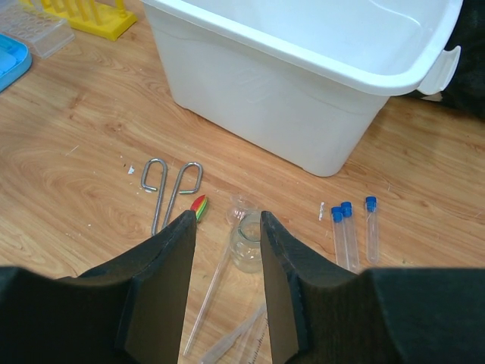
(1) I want to know how far the white bin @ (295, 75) is from the camera.
[1] 131.1 centimetres
[2] 27.3 centimetres
[3] 59.8 centimetres
[4] 12.5 centimetres
Solution: 2
(2) From the wrist camera, does the white bin show up left or right of the gripper?
[1] left
[2] right
Solution: 2
